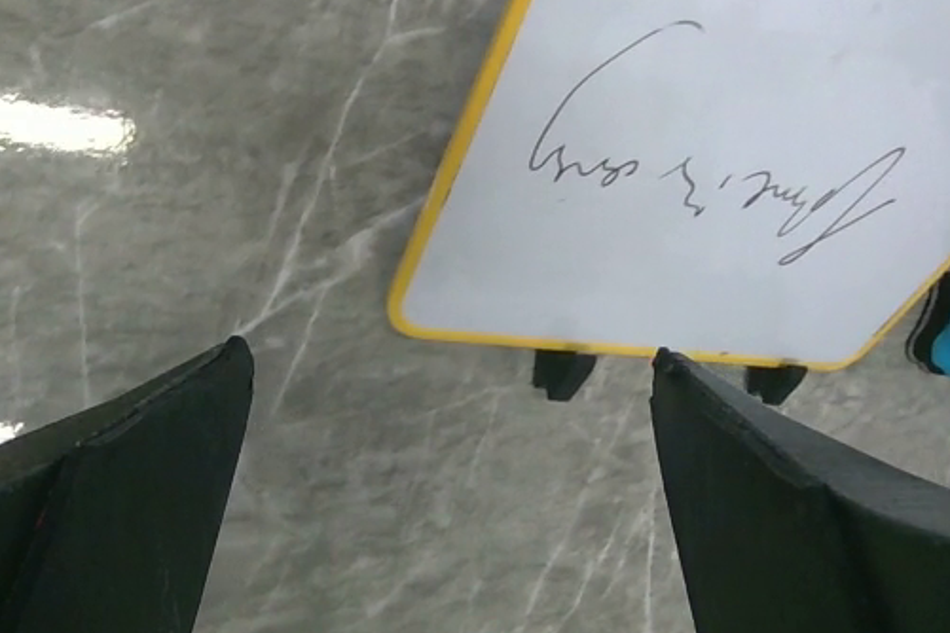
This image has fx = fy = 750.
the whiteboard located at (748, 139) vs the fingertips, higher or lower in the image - Higher.
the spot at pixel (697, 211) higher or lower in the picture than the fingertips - Higher.
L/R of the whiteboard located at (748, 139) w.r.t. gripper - Right.
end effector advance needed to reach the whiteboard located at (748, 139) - 153 millimetres.
